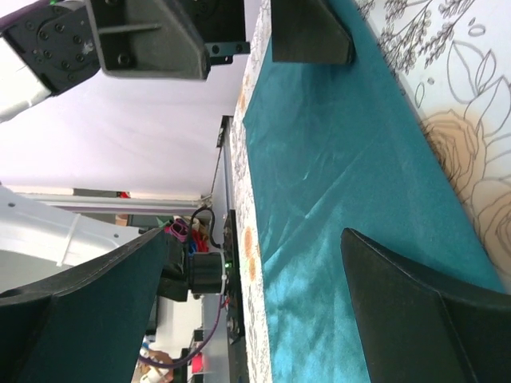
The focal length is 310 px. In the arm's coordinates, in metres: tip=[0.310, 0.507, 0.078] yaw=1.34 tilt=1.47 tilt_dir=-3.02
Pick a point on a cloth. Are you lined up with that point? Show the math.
Cloth: at (341, 159)
Where the gripper would land if lowered vertically: (358, 241)
Gap right in the picture ≈ -0.007 m
Gap up in the picture ≈ 0.050 m
Picture right, in the arm's axes = (cos(yaw), sin(yaw)) = (cos(1.34), sin(1.34)) = (0.229, 0.973)
Picture up, in the arm's axes = (-sin(yaw), cos(yaw)) = (-0.973, 0.229)
Move = gap right × picture right + gap up × picture up = -0.007 × (0.229, 0.973) + 0.050 × (-0.973, 0.229) = (-0.050, 0.005) m
Goal = tip + move = (0.310, 0.507) + (-0.050, 0.005) = (0.260, 0.512) m
Length of the move = √((-0.050)² + 0.005²) = 0.050 m
Lined up (within 0.02 m)? 0.050 ≥ 0.02, so no
